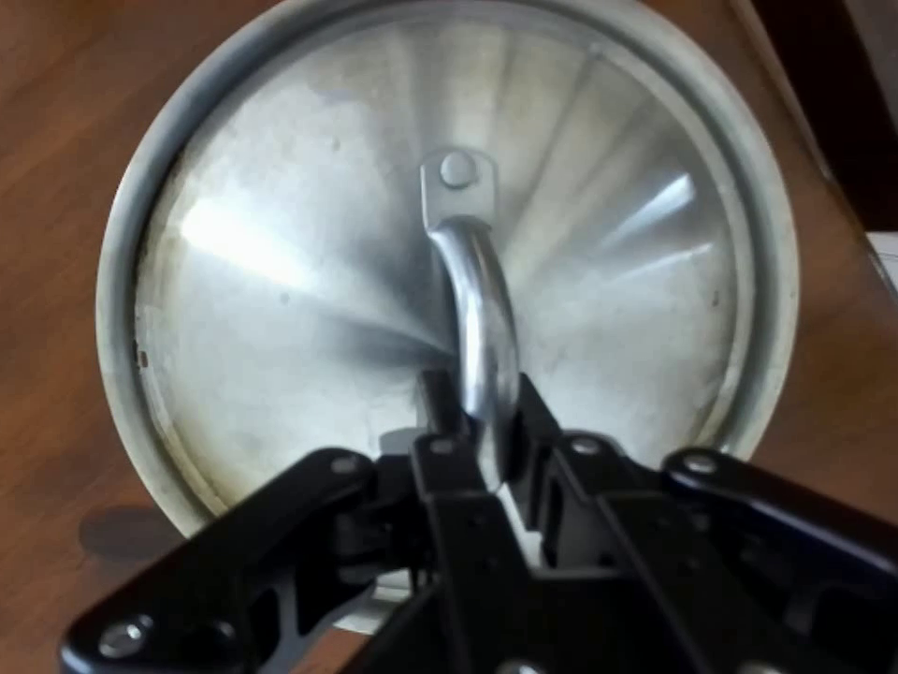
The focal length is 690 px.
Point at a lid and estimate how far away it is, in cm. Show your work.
Position in the image: (287, 326)
Edges: (100, 286), (783, 192)
Apparent size = sqrt((783 - 100)**2 + (286 - 192)**2) = 689 px
True size ~ 18.7 cm
Depth = focal length * true size / apparent size = 690 * 18.7 / 689 = 18.7 cm
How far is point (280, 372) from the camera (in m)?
0.19
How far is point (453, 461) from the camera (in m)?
0.12
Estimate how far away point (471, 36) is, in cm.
17.1
